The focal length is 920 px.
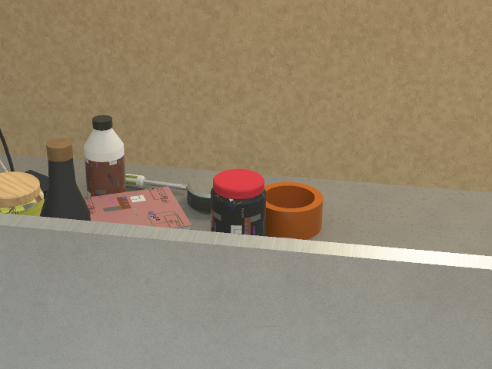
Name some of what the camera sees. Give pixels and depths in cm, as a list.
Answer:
- jar (238, 203): 124.4 cm
- bottle (104, 159): 137.2 cm

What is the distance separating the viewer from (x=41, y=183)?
143.9 cm

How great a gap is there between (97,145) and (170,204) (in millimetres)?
141

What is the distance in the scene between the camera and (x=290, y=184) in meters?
1.398

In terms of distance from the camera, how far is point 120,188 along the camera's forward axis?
140.6cm

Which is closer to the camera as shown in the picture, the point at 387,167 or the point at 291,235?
the point at 291,235

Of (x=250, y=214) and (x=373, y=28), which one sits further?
(x=373, y=28)

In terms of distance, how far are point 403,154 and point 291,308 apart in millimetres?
1091

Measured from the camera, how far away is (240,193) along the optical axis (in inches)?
48.80

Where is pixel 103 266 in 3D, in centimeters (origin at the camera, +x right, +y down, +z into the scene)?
(-11.5, 6.6, 74.1)

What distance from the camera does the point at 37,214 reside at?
1.220 metres

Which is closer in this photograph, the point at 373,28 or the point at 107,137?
the point at 107,137

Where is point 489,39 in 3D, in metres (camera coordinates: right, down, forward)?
(0.439, -0.262, 1.653)

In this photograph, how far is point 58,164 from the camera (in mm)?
1063

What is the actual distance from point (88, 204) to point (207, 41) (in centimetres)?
51.0

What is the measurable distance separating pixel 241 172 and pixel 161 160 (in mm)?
600

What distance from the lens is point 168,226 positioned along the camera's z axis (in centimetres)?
130.5

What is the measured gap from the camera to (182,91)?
1792 mm
